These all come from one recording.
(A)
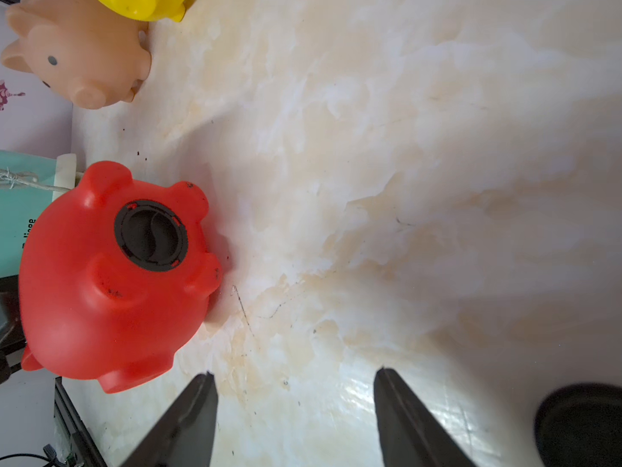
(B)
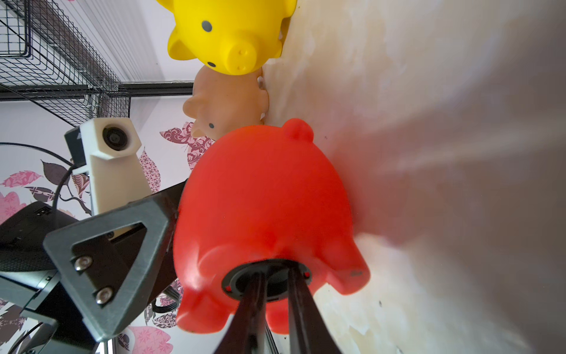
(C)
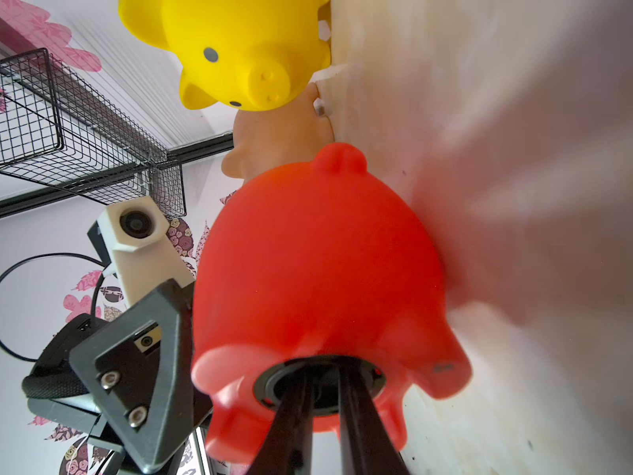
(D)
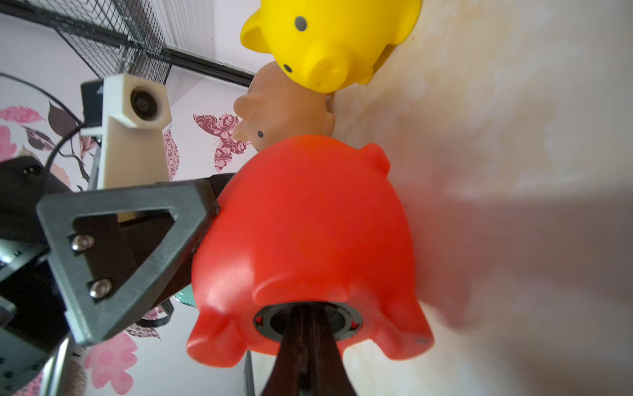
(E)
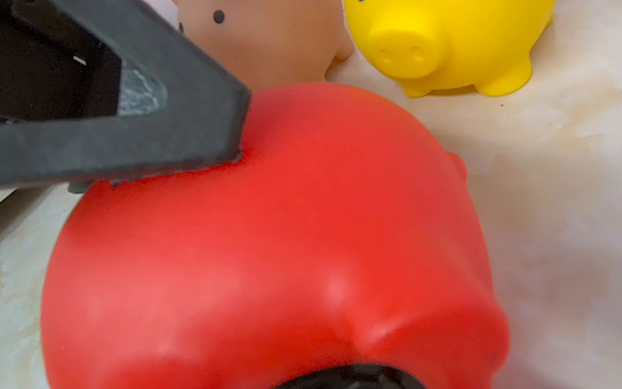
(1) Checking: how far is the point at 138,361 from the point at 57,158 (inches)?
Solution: 1.5 inches.
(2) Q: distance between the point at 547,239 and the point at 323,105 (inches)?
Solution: 4.2 inches.
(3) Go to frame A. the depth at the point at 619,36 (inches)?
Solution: 3.4 inches.
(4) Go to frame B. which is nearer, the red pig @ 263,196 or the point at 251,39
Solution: The red pig @ 263,196.
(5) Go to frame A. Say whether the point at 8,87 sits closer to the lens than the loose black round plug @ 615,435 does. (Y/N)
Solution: N.
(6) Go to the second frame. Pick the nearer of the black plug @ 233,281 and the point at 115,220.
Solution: The black plug @ 233,281.
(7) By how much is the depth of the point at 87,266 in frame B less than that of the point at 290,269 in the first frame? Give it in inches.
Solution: 2.0 inches.
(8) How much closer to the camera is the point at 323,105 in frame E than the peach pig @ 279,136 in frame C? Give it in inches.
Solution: 5.8 inches.
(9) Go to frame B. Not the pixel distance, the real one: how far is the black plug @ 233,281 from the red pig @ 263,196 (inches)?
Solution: 1.4 inches.
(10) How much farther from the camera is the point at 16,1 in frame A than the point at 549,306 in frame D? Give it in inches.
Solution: 17.9 inches.
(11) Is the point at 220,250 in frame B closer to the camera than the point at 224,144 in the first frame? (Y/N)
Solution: Y.
